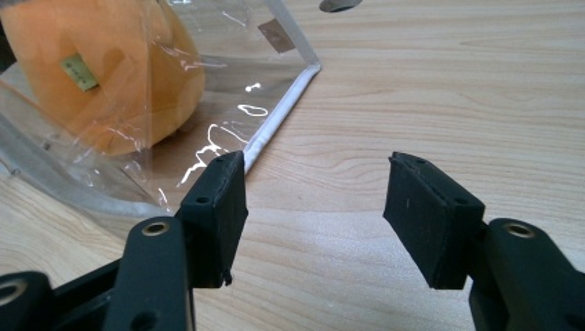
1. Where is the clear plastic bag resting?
The clear plastic bag is on the light wood-grain surface.
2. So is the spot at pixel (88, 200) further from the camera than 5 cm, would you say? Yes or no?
Yes.
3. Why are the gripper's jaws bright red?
They aren't red; the gripper's jaws are black.
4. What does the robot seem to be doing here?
It seems to be reaching towards the table with its jaws open, perhaps to handle the clear bag, though the exact task isn't clear.
